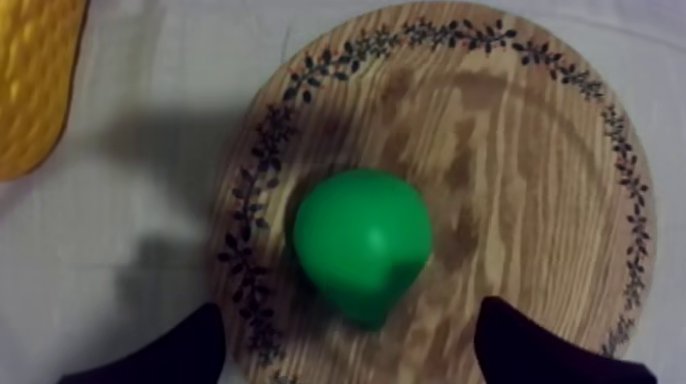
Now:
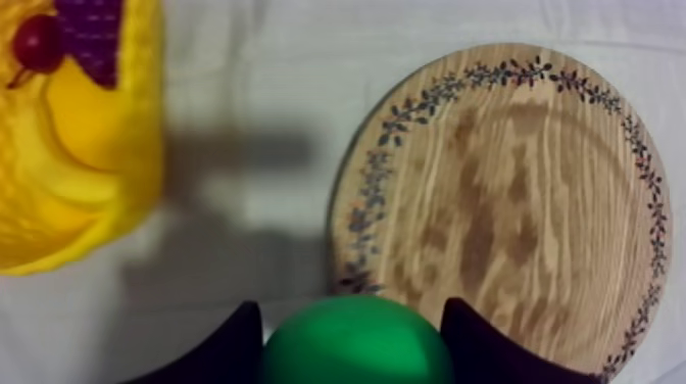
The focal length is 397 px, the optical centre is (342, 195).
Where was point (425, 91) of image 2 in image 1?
[349, 43]
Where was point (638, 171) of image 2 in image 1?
[618, 174]
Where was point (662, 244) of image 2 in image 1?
[640, 269]
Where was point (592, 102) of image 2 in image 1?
[565, 83]
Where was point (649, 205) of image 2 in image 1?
[629, 218]
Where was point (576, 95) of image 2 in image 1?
[545, 71]
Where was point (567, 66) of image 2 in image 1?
[536, 37]
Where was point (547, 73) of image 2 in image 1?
[510, 40]
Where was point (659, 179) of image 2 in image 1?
[645, 188]
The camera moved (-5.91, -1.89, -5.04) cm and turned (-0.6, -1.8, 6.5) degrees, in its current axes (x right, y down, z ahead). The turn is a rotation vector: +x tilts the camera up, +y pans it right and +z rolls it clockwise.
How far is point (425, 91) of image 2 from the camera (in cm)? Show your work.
Same point in image 1: (349, 43)
Lens distortion: too large to triangulate
Depth by eye ≈ 27.6 cm
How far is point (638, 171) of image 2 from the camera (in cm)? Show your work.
Same point in image 1: (618, 174)
Lens distortion: too large to triangulate
Depth by eye ≈ 27.6 cm
